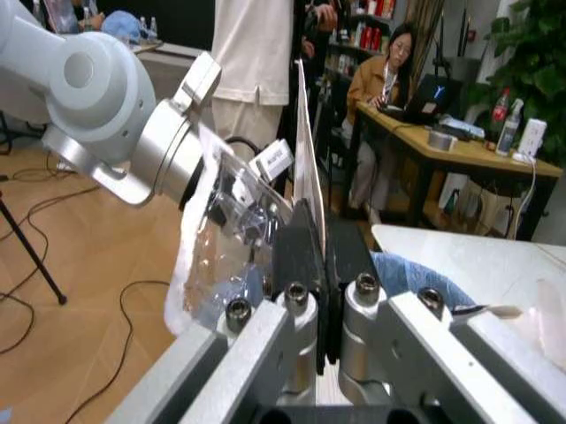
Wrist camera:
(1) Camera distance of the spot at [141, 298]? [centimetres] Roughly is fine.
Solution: approximately 142 centimeters
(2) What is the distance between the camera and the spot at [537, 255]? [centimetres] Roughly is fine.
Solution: approximately 58 centimeters
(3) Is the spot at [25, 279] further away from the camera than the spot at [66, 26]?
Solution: nope
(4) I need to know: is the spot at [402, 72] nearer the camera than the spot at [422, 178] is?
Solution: nope
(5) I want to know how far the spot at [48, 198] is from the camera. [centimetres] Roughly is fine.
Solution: approximately 197 centimeters
